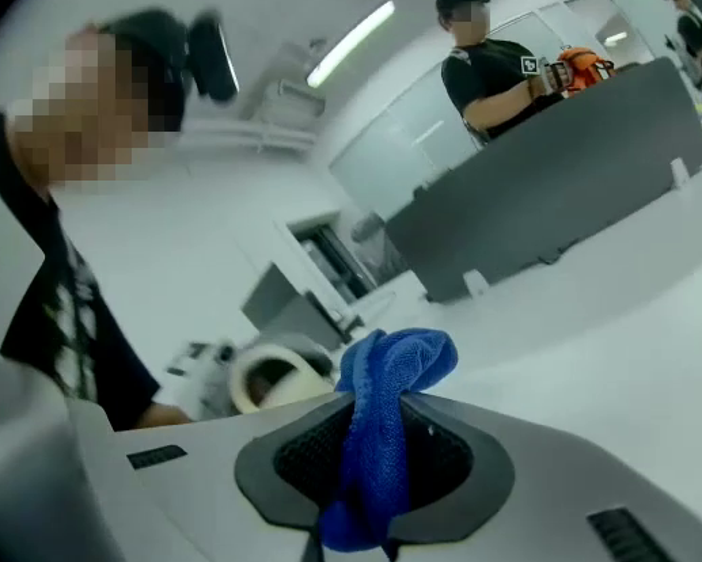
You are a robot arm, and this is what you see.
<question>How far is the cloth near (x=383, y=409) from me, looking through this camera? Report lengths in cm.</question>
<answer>About 8.5 centimetres</answer>
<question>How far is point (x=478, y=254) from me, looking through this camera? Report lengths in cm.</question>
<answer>About 37.5 centimetres</answer>
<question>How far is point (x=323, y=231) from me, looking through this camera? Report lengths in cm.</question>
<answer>About 292.7 centimetres</answer>
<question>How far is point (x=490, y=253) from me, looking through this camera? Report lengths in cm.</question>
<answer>About 36.1 centimetres</answer>
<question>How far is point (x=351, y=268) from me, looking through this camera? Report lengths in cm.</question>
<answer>About 295.3 centimetres</answer>
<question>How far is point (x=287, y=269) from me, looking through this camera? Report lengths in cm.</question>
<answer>About 192.1 centimetres</answer>
